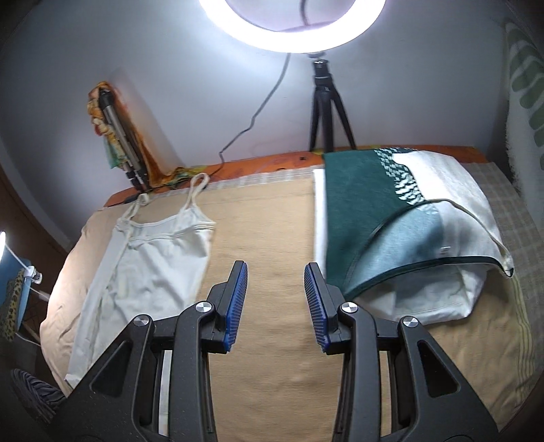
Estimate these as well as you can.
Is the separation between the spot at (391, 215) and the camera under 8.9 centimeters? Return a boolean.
False
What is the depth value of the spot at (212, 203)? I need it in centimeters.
Approximately 38.4 centimeters.
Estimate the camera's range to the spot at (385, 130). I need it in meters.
About 0.379 meters from the camera.
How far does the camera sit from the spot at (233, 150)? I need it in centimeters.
It's roughly 46.4 centimeters from the lens.
